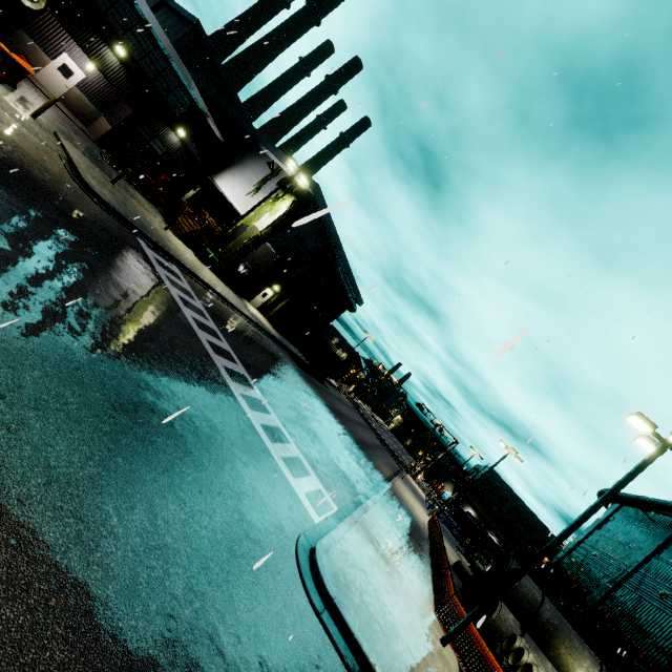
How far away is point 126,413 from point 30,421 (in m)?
1.77

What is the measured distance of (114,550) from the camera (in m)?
4.12

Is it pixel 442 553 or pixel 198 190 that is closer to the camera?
pixel 442 553

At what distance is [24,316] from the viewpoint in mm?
5668

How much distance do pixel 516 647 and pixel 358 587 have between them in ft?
34.3

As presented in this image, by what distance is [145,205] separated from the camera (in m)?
23.0

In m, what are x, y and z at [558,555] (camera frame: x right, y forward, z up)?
(19.62, 29.69, -19.44)

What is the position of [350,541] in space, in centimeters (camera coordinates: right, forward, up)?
(43, 1030, -630)

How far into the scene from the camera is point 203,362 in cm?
1130

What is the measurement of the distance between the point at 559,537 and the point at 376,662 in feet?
24.9

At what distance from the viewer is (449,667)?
32.5 ft

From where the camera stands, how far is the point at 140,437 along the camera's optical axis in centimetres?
598

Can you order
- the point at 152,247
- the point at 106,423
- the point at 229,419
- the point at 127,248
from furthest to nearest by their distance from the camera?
the point at 152,247 → the point at 127,248 → the point at 229,419 → the point at 106,423

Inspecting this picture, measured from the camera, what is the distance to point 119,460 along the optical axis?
519 cm

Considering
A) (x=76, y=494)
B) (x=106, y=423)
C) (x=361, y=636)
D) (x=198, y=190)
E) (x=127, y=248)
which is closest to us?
(x=76, y=494)

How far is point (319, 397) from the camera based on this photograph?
29.8 meters

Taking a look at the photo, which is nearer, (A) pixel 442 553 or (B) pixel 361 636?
(B) pixel 361 636

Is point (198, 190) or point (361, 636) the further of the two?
point (198, 190)

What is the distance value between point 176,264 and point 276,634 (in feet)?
57.5

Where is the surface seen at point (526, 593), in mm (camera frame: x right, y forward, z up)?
(9270, 16344, -12539)

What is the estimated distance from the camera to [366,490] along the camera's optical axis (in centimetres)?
1856

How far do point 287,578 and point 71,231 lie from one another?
10.8m

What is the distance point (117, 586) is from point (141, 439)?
2539 millimetres
